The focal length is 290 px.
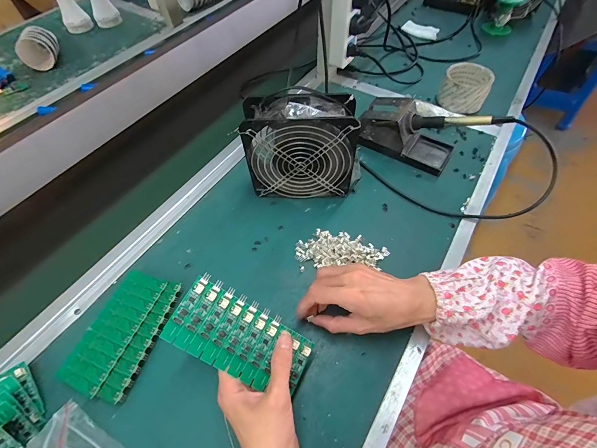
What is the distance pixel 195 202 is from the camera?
473mm

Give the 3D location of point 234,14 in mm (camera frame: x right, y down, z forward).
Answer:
(-122, -401, 557)

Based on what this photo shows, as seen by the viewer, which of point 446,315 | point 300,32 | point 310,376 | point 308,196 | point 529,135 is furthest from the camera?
point 529,135

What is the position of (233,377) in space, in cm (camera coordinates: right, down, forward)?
(-6.2, 14.5, 27.4)

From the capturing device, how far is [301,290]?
0.389m

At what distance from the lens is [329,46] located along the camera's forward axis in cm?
57.5

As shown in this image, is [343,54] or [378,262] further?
[343,54]

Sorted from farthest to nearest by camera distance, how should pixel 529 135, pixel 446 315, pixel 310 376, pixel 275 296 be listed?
pixel 529 135, pixel 275 296, pixel 310 376, pixel 446 315

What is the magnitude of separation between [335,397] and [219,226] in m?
0.278

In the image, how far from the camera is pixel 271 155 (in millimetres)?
398

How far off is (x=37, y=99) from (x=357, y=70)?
2.336 feet

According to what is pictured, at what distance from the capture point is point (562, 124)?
1704 mm

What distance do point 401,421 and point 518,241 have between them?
139.3 cm

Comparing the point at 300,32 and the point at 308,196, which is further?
the point at 300,32

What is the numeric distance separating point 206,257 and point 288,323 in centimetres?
15.0

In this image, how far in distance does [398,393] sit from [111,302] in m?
0.367

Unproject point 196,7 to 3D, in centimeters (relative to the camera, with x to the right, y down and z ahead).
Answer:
(-29.9, -63.7, 85.6)

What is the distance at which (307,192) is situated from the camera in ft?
1.533

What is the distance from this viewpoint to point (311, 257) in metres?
0.406

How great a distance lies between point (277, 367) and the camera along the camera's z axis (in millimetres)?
266

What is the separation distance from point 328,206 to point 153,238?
0.274 meters

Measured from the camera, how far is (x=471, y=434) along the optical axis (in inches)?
14.19
